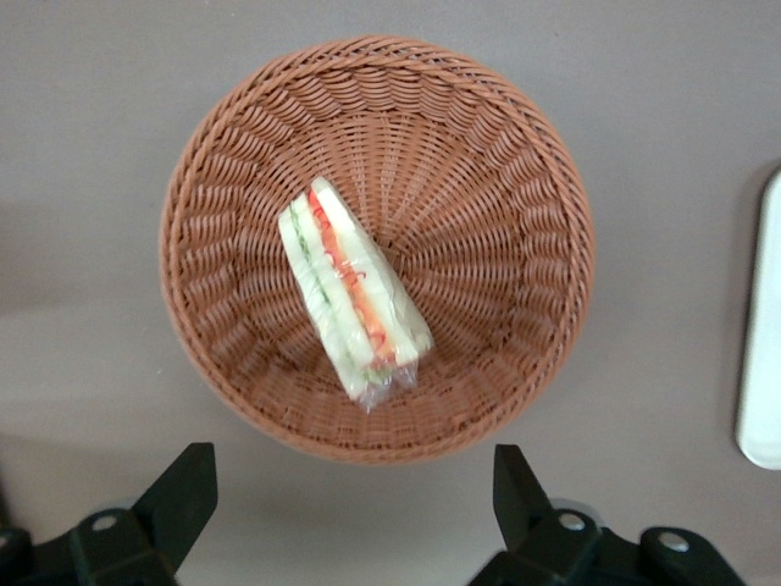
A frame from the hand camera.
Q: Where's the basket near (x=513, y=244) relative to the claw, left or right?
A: Right!
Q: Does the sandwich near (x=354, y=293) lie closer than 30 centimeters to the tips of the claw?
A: Yes
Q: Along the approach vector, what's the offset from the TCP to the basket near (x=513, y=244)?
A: Estimated 203 millimeters.
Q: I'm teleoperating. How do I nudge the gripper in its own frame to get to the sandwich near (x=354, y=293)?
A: It's 10 millimeters left, 36 millimeters up and 122 millimeters forward.
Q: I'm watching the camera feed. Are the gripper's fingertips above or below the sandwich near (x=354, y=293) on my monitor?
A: In the 2D image, the gripper's fingertips are below the sandwich near (x=354, y=293).
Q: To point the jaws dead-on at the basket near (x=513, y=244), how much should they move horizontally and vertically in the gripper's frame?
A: Aligning the claw with the basket near (x=513, y=244) in the gripper frame takes 103 millimeters right and 60 millimeters up.
